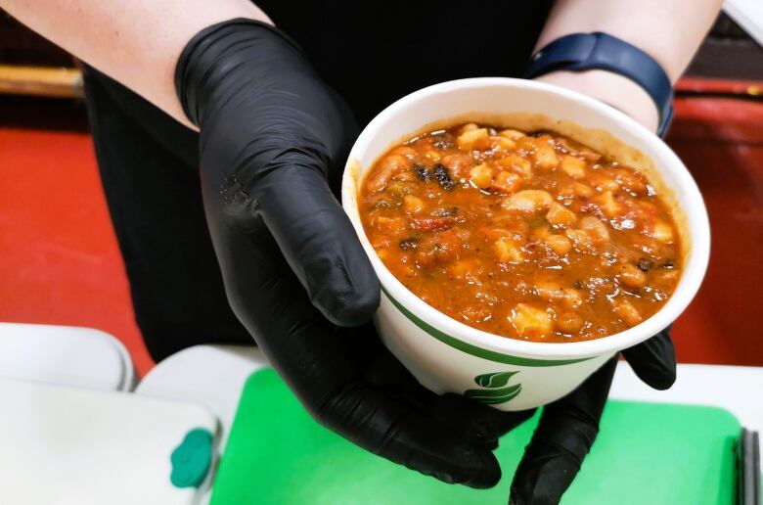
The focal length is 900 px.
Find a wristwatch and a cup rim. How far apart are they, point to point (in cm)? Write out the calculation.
Wristwatch: pixel (606, 61), depth: about 37.6 cm
Cup rim: pixel (520, 344), depth: about 25.1 cm
Difference in the image plane: about 11.9 cm
Depth difference = 37.6 - 25.1 = 12.5 cm
Total distance = sqrt(difference in the image plane^2 + depth difference^2) = sqrt(11.9^2 + 12.5^2) = 17.3 cm
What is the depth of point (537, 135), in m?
0.326
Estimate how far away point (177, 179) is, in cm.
42.4
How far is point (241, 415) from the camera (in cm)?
37.1
